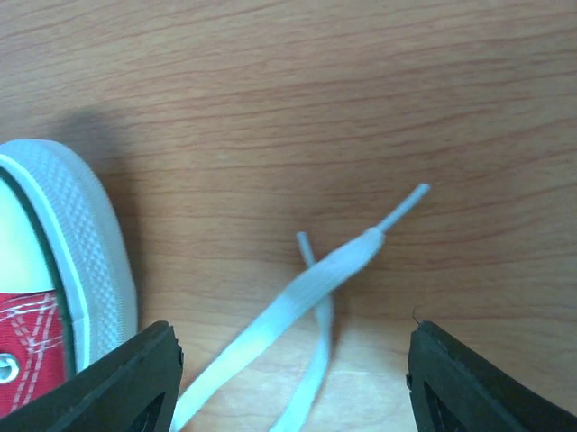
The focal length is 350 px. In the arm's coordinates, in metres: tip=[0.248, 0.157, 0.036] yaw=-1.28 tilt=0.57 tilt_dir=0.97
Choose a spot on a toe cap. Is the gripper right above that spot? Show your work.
Toe cap: pixel (22, 247)
Going straight down, the gripper lands at: (322, 313)
Error right in the picture ≈ -0.091 m
Error up in the picture ≈ 0.022 m
Picture right, in the arm's axes = (cos(yaw), sin(yaw)) = (cos(-1.28), sin(-1.28)) = (0.287, -0.958)
Picture up, in the arm's axes = (-sin(yaw), cos(yaw)) = (0.958, 0.287)
Move = error right · picture right + error up · picture up = -0.091 · (0.287, -0.958) + 0.022 · (0.958, 0.287) = (-0.005, 0.093) m
Goal = tip + move = (0.248, 0.157) + (-0.005, 0.093) = (0.243, 0.250) m
Length of the move = √((-0.005)² + 0.093²) = 0.093 m
Lined up (within 0.02 m)? 0.093 ≥ 0.02, so no
